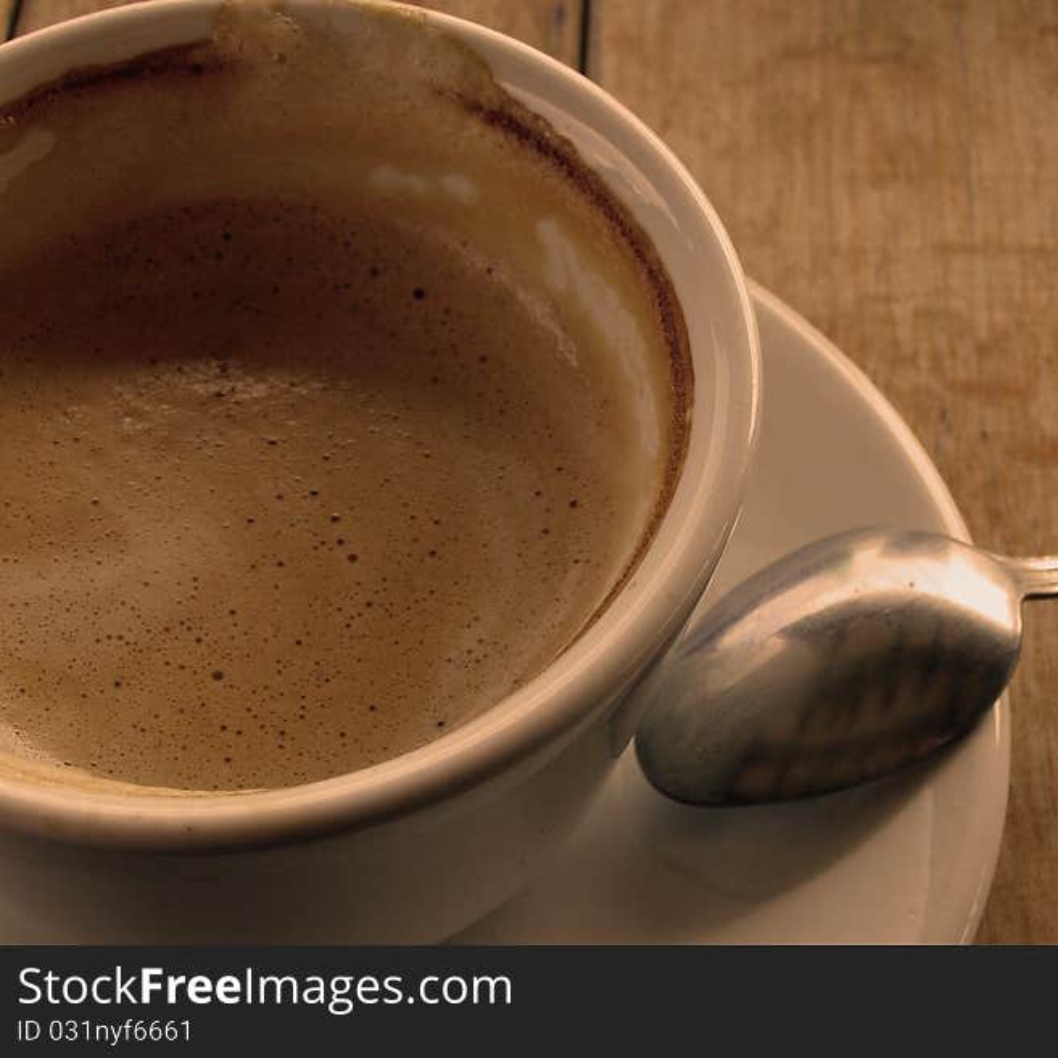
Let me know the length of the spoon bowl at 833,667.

about 4.9 centimetres

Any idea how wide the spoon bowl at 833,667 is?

about 2.8 centimetres

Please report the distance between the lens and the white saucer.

about 32.0 centimetres

